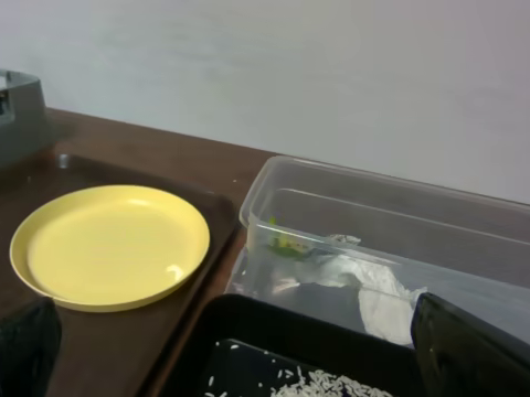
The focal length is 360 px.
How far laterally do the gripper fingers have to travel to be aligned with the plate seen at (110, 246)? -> left: 4.8in
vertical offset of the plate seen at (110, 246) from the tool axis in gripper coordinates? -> down: 4.9in
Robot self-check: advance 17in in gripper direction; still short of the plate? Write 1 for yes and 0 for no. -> 0
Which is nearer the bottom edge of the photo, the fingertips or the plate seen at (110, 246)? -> the fingertips
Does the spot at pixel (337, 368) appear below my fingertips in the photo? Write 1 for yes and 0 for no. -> 1
